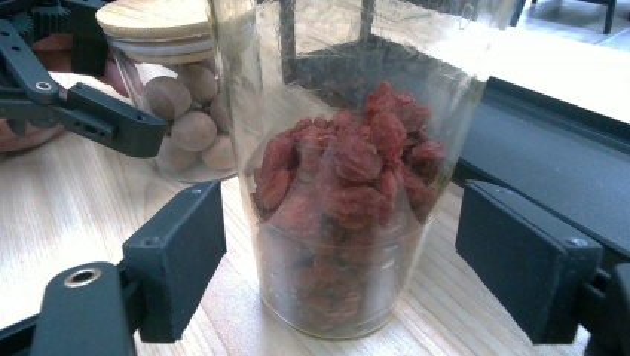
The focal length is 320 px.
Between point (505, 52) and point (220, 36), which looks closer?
point (220, 36)

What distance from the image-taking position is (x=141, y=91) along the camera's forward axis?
16.8cm

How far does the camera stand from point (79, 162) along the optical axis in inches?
8.66

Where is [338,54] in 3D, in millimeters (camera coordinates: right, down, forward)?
(5, -26, 68)

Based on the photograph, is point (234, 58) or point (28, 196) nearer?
point (234, 58)

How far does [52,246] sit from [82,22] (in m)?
0.136

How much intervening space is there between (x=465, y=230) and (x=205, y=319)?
0.366 ft

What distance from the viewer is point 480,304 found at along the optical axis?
14.3cm

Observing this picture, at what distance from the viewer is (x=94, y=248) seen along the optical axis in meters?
0.168

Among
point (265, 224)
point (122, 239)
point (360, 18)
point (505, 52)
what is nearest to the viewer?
point (360, 18)

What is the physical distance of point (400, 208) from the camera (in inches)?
3.62

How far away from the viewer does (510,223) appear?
77mm

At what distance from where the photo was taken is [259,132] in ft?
0.285

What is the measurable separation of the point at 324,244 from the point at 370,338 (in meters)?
0.060

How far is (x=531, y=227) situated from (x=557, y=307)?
0.66 inches

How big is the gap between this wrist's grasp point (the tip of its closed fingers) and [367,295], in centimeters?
3.7

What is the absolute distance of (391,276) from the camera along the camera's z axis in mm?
112

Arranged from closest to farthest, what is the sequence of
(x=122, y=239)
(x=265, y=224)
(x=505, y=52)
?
(x=265, y=224) < (x=122, y=239) < (x=505, y=52)

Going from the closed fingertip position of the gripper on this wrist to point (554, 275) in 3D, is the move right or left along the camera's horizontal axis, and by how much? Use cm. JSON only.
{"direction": "right", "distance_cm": 3.9}

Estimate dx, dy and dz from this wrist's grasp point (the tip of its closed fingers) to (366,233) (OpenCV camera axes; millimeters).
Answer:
(6, 10, -17)

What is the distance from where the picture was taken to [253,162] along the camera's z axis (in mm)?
94

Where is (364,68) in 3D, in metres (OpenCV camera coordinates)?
(0.011, -0.023, 0.069)

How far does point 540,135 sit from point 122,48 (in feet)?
0.820

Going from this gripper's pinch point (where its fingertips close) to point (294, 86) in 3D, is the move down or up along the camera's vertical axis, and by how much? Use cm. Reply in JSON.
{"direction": "up", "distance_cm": 2.8}

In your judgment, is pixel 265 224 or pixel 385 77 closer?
pixel 385 77

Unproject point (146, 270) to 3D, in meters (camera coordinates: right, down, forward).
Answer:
(-0.033, 0.018, 0.064)

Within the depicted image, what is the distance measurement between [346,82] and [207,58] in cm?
11.6
